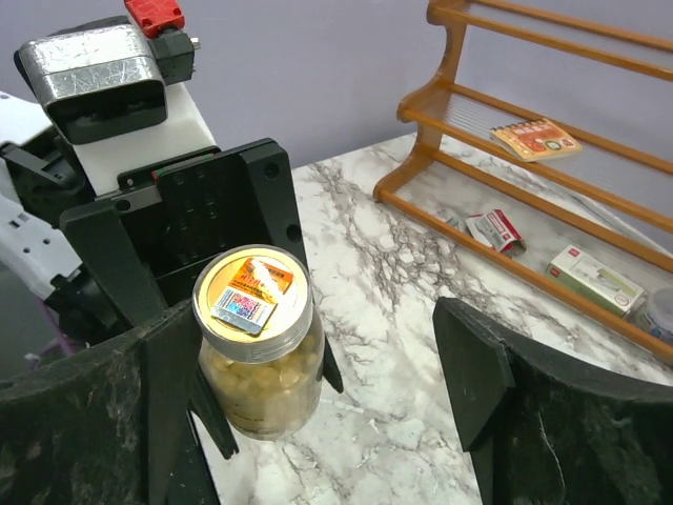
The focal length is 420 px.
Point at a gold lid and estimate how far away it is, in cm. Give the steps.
Pixel: (288, 323)
Edge pixels: (192, 304), (310, 304)
Span in the image = 310 - 192 = 118 px
Actual span ≈ 3.8 cm
Distance = focal length · actual span / span in the image = 420 · 3.8 / 118 = 13.5 cm
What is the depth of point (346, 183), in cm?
76.2
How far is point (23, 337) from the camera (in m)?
0.530
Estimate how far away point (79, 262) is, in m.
0.413
